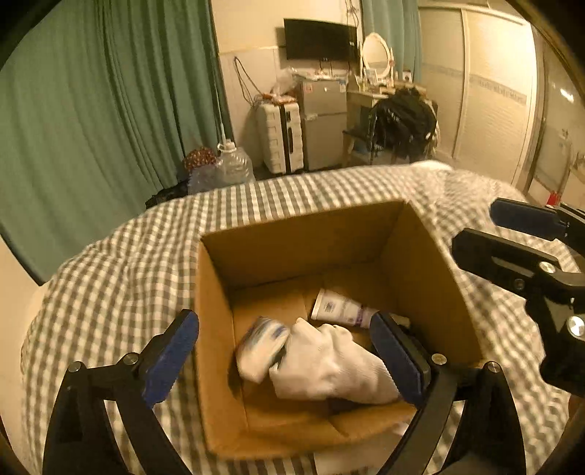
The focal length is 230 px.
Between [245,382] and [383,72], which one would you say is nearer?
[245,382]

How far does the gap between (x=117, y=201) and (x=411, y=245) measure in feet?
5.02

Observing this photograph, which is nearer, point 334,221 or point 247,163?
point 334,221

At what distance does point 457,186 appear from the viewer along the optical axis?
0.36 metres

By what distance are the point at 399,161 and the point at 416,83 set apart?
4.602ft

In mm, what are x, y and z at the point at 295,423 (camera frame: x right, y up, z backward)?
(11, -170, -171)

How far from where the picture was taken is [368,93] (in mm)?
1496

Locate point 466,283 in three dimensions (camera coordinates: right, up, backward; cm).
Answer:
(24.2, -4.6, -22.4)

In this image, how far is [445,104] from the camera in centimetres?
157.1

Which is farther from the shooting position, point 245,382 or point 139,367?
point 245,382

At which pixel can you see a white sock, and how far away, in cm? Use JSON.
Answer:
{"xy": [329, 362], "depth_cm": 17.5}

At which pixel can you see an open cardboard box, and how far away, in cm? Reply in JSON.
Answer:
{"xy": [293, 238], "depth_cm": 21.8}

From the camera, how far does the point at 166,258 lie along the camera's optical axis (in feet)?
0.93

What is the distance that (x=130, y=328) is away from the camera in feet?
0.69

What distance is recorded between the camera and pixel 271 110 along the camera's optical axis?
1.36 meters

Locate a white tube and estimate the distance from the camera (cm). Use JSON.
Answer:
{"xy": [340, 309], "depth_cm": 24.5}

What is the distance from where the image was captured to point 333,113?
1527 millimetres

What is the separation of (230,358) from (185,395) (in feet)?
0.21

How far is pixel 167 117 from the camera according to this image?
1.49 meters

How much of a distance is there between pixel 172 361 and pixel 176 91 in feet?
6.85
